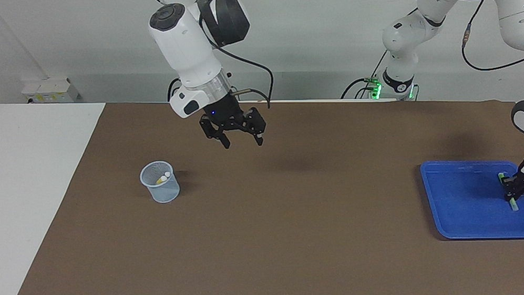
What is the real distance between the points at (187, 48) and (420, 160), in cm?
80.7
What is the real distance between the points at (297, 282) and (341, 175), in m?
0.366
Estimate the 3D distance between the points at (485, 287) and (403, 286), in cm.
21.6
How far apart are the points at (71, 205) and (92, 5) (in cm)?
109.1
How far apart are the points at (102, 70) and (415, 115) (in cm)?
172.2
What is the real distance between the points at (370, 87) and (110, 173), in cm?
107.0
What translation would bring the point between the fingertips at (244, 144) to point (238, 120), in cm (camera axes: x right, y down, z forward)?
0.3, -4.8, -8.3
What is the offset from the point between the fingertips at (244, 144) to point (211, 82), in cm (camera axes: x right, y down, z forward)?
-3.1, -11.0, -18.4
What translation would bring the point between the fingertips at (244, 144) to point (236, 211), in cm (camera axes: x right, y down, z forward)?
-5.0, 19.3, 15.0
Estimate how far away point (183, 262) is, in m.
0.878
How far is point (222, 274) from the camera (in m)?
0.862
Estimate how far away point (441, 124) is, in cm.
118.3
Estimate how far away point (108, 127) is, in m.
1.146
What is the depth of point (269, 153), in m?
1.100
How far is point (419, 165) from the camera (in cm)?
105.8
